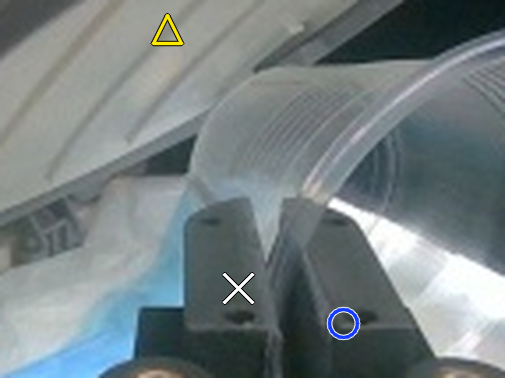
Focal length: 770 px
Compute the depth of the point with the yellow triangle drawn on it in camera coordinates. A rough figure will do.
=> 181 millimetres
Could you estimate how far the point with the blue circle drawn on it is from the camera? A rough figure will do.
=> 80 millimetres
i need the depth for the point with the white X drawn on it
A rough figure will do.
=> 88 millimetres
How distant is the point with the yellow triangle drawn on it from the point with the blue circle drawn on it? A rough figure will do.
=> 117 millimetres
